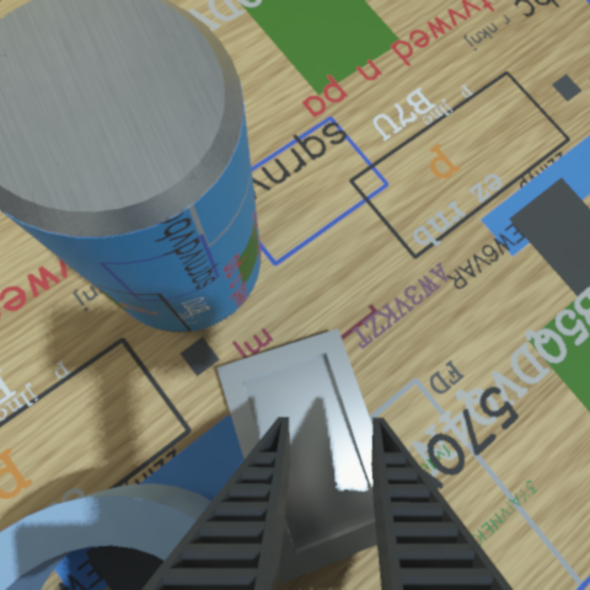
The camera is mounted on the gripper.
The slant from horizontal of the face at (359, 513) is 0 deg.
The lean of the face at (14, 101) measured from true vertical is 90 deg.
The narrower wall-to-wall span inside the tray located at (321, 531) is 0.04 m.
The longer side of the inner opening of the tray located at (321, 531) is 0.07 m.
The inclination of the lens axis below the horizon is 75 deg.
